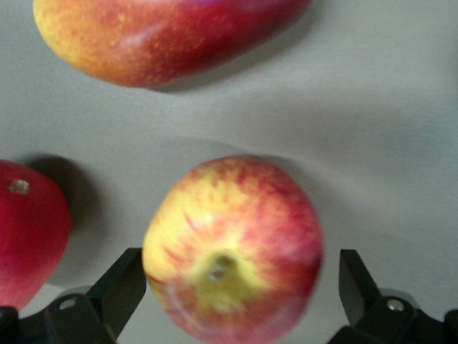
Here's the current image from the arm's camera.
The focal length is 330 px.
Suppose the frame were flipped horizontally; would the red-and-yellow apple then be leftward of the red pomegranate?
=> yes
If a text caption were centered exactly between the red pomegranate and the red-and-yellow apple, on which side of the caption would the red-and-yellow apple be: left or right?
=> right
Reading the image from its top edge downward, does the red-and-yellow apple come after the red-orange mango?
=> yes
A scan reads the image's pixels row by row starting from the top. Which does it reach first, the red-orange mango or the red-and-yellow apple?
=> the red-orange mango
